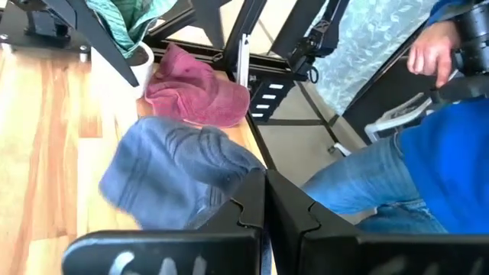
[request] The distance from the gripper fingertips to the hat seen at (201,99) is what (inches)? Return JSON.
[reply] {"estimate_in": 15.1}
